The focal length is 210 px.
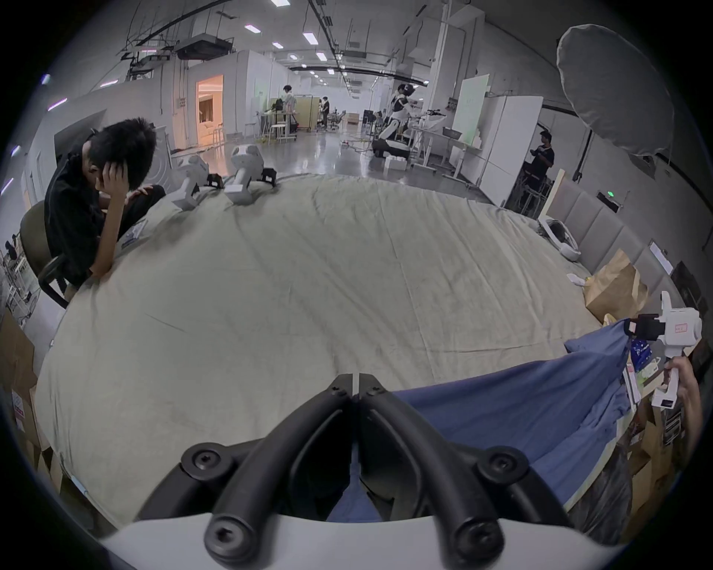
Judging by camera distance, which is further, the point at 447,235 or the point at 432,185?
the point at 432,185

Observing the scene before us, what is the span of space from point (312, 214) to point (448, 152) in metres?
5.16

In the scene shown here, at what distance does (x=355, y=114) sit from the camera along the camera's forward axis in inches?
189.43

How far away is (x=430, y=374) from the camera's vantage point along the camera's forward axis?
0.27 meters

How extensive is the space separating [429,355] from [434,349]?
1.6 centimetres

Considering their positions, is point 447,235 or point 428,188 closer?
point 447,235

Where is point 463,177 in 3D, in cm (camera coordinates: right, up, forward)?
(207.1, 211.0, 341.3)

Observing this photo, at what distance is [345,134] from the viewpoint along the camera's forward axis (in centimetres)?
494.0

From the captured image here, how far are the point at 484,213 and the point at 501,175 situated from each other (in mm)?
2475

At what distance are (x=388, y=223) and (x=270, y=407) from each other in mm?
509

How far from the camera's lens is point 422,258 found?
0.46 metres

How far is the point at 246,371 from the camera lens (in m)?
0.24

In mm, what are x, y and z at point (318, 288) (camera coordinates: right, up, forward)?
(-64, -5, 356)

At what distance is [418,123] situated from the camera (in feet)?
10.66

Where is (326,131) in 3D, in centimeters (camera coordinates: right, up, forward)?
(-88.6, 465.6, 521.4)

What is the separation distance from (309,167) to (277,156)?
106.5 centimetres

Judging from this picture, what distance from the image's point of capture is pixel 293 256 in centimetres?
41.0

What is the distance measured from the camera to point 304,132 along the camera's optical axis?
5.12m

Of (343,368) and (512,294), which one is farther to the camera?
(512,294)

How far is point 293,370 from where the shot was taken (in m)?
0.25

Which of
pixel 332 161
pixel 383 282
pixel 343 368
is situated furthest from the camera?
pixel 332 161

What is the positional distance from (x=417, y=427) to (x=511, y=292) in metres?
0.52

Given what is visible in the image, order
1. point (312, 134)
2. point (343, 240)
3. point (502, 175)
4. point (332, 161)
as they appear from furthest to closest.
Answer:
point (312, 134), point (332, 161), point (502, 175), point (343, 240)
